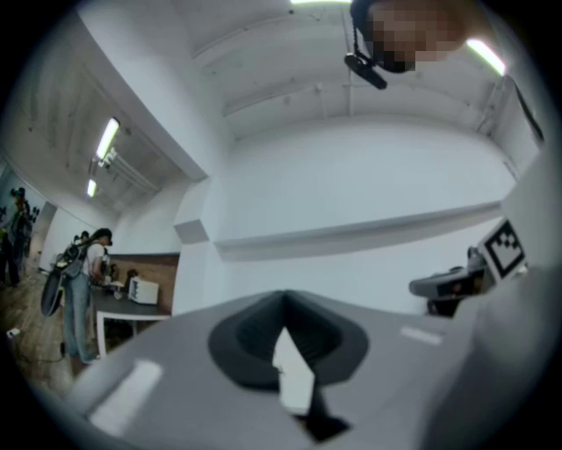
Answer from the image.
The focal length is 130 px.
Query: Which one's further back, pixel (277, 315) or pixel (279, 288)?
Result: pixel (279, 288)
Query: In this image, is pixel (342, 288) over 2000 millimeters away from the camera? Yes or no?
Result: no
Query: Which is the closer of the two, pixel (241, 259) or pixel (384, 197)?
Result: pixel (384, 197)
Query: At what distance from the camera does pixel (205, 251) appear?
Result: roughly 997 millimeters
Query: Please estimate how far pixel (205, 251) lies from pixel (384, 197).
Result: roughly 1441 millimeters
Query: Straight-line distance, pixel (279, 288) to pixel (342, 288)?
Result: roughly 433 millimeters
Query: Depth to pixel (329, 189), please.
Result: roughly 947 millimeters
